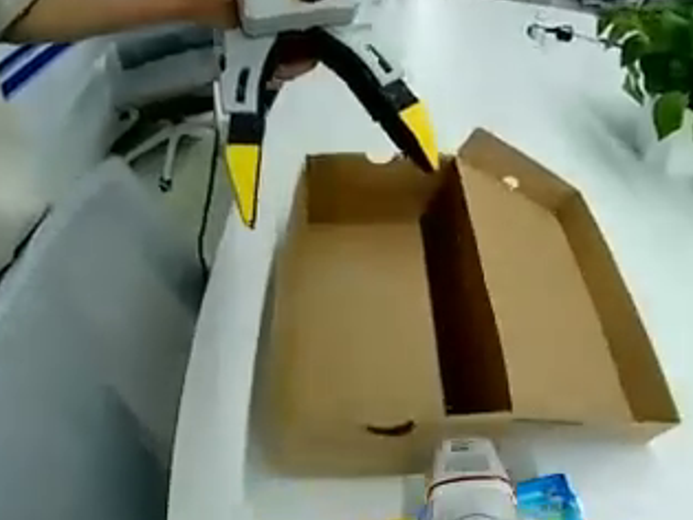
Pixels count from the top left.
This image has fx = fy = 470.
Q: Using depth, how far is pixel <683, 203> from the shoe box at <434, 311>?
A) 45.1 cm
B) 85.3 cm
A: A)
Q: What depth would a depth sensor at the camera report for pixel <397, 192>?
A) 29.1 cm
B) 48.9 cm
C) 17.3 cm
D) 10.3 cm
A: B)
Q: Out of pixel <179, 261> and pixel <683, 203>, which is closer in?
A) pixel <683, 203>
B) pixel <179, 261>
A: B)
Q: how far is it pixel <240, 428> to pixel <397, 192>
A) 28.2 cm
B) 17.2 cm
A: A)
Q: How much distance separates the camera from the shoe box at <434, 311>?
A) 26.1 cm
B) 42.7 cm
A: B)
Q: Give me the depth of pixel <240, 428>.
A) 20.8 cm
B) 12.2 cm
C) 35.6 cm
D) 60.8 cm
A: C)
Q: How long would a straight line from pixel <179, 261> to pixel <172, 12> be?
A) 24.4 cm
B) 39.0 cm
C) 15.3 cm
D) 9.6 cm
A: A)
